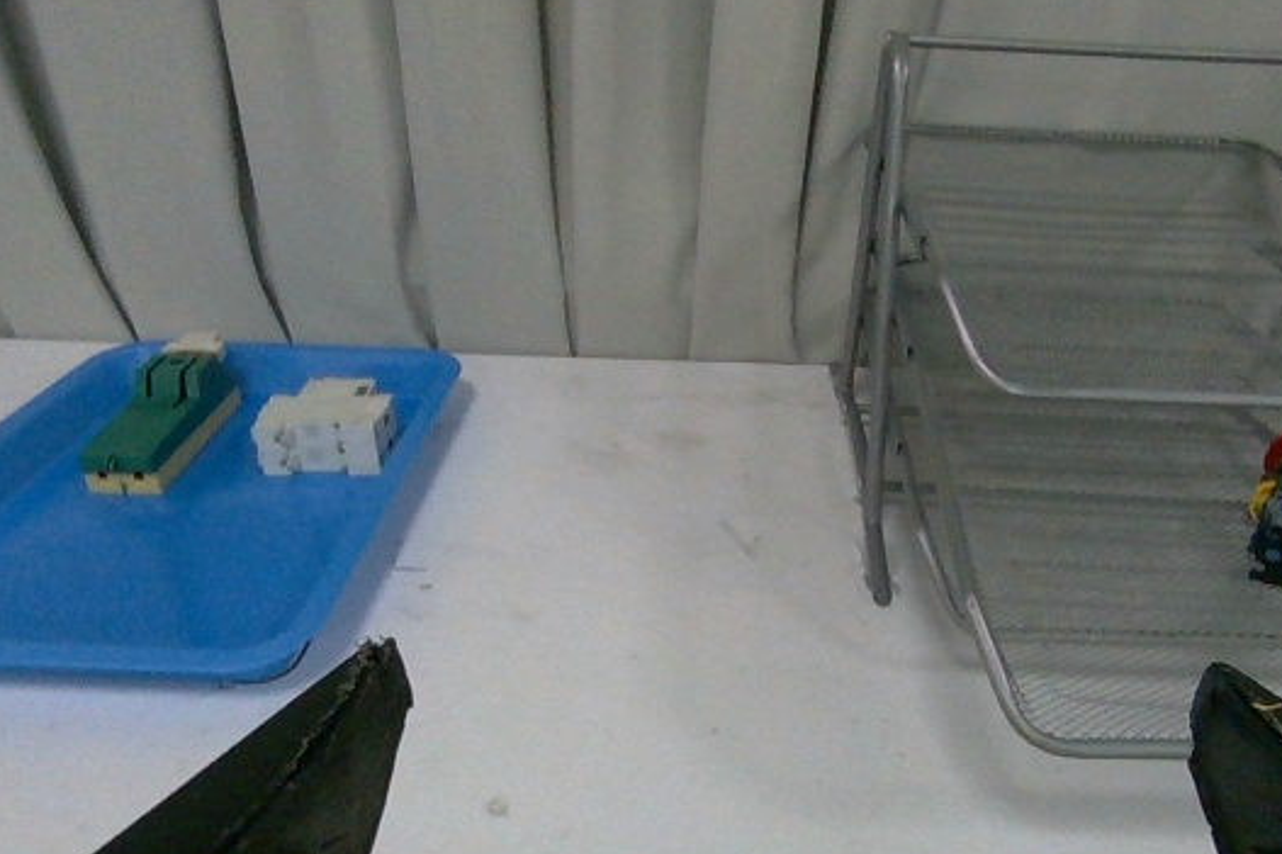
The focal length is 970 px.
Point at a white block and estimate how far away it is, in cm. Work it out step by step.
Location: (322, 431)
Edges: (254, 427), (397, 427)
Apparent size = 397 − 254 = 143 px
Physical size ≈ 8.7 cm
Distance = focal length × physical size ÷ apparent size = 970 × 8.7 ÷ 143 = 59.0 cm
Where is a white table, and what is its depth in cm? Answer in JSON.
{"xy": [648, 558], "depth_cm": 54.3}
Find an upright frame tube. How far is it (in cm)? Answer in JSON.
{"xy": [881, 288], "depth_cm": 50.8}
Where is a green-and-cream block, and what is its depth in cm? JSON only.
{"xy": [161, 419], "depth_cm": 61.6}
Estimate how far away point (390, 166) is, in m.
0.66
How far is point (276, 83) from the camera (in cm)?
63.2
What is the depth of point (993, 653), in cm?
33.9
